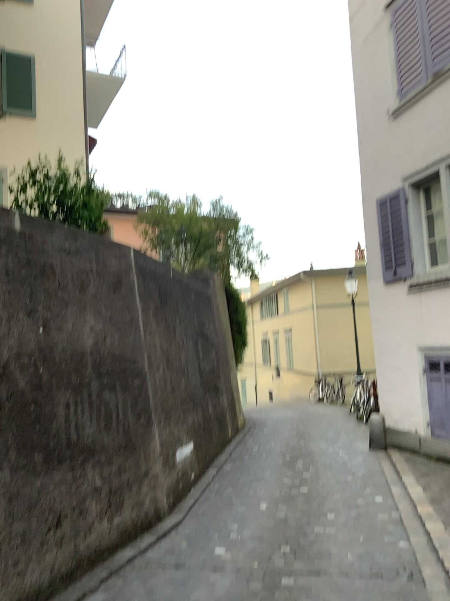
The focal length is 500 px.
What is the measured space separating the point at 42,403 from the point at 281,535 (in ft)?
7.61

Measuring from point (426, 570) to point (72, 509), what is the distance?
2607 mm

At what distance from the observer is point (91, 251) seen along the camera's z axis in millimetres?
4445

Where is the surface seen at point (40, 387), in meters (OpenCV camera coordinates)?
(-1.32, 0.63, 3.55)

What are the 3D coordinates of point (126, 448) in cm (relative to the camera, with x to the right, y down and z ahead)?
(-91, 137, 457)

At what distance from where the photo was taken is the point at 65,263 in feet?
13.5

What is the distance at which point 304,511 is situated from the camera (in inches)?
190

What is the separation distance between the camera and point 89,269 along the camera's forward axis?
441 centimetres

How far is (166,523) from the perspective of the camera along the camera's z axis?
4.74 m

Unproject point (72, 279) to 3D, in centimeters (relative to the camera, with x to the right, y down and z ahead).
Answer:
(-128, -16, 417)

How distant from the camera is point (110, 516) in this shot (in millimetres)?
4074

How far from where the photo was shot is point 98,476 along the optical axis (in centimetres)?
403

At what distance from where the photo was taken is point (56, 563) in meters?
3.38

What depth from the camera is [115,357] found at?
4602 mm
